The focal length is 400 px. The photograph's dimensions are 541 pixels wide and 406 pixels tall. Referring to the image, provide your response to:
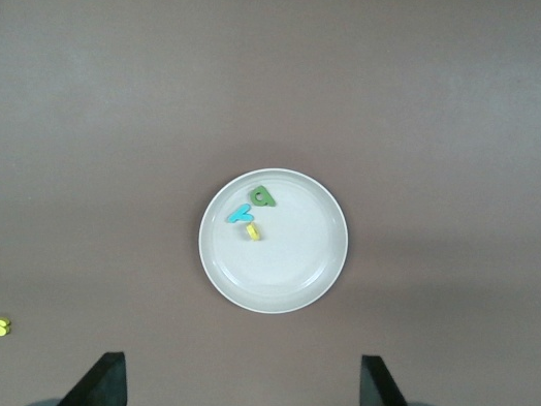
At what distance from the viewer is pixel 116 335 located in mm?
570

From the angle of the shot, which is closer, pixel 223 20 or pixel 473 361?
pixel 223 20

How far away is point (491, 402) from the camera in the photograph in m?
0.592

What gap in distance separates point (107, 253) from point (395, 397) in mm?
510

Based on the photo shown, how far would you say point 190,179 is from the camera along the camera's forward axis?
54.0 centimetres

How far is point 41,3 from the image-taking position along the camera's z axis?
50.6 centimetres

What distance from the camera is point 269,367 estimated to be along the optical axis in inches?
22.83

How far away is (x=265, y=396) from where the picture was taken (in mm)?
586

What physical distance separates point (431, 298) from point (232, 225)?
0.994 ft

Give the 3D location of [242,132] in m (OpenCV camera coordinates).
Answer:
(-0.038, -0.092, 0.532)

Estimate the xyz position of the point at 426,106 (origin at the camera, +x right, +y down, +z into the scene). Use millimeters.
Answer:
(207, -127, 532)

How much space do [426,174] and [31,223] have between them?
0.545m

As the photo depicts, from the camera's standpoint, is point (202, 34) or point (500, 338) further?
point (500, 338)

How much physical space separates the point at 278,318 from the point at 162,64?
0.378 metres

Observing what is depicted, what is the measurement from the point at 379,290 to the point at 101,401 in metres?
0.491

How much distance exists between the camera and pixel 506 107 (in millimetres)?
534

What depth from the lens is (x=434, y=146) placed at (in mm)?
539

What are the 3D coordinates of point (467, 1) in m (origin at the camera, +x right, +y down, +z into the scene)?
(0.252, -0.257, 0.515)

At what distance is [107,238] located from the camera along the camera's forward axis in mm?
549

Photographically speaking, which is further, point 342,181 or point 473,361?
point 473,361

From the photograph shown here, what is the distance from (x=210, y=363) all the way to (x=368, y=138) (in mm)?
391
